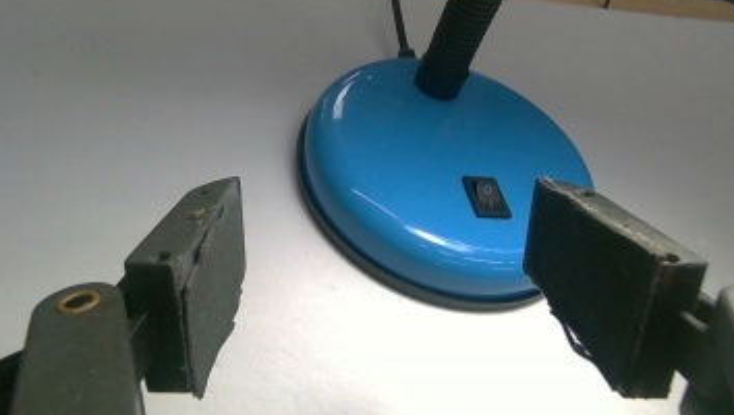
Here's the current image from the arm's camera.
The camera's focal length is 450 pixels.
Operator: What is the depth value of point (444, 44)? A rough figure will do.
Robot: Looks like 21 cm.
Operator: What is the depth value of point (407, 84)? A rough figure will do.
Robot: Looks like 23 cm.
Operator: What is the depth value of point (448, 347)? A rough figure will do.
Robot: Looks like 17 cm.
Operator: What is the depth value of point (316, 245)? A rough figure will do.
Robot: Looks like 18 cm.
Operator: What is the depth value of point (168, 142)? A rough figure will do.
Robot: Looks like 20 cm.
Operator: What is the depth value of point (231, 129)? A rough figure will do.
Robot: Looks like 21 cm.
